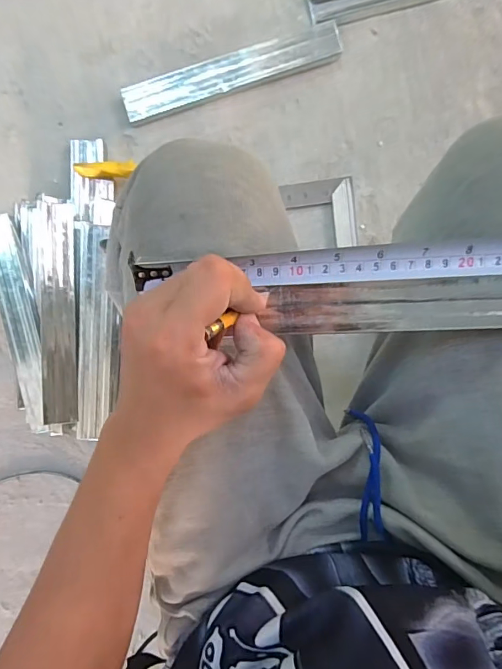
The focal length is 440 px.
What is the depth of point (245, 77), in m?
0.66
